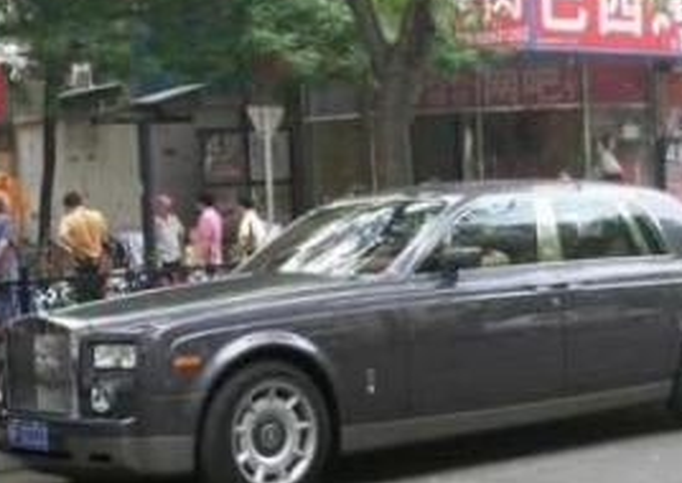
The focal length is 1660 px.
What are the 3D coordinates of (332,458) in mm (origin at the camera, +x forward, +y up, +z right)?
(9574, -1257, -52)

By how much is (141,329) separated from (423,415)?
5.74 ft

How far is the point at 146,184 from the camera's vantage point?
1564 centimetres

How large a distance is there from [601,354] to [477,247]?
42.0 inches

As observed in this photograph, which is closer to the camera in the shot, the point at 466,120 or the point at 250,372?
the point at 250,372

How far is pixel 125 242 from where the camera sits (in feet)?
80.3

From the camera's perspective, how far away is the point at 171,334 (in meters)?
8.28

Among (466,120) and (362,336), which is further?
(466,120)

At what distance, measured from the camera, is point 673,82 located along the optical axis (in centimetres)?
2849

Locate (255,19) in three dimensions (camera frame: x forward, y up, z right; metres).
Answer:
(23.08, 3.04, -1.16)

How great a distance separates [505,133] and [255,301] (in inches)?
785

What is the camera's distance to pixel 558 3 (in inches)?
968

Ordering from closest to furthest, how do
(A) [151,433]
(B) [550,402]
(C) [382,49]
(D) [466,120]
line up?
(A) [151,433], (B) [550,402], (C) [382,49], (D) [466,120]

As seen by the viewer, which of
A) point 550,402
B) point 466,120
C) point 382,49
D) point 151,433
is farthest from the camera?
point 466,120

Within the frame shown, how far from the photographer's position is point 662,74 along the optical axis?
92.7ft

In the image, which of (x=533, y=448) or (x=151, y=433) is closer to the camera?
(x=151, y=433)

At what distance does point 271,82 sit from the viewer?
2725cm

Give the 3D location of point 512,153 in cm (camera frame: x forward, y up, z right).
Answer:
(2832, 149, 292)

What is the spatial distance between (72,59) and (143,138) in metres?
9.16

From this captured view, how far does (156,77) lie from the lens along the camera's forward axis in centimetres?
2414

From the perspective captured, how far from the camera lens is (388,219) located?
32.1 feet

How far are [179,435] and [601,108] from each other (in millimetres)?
20672

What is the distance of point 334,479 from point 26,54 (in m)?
16.9
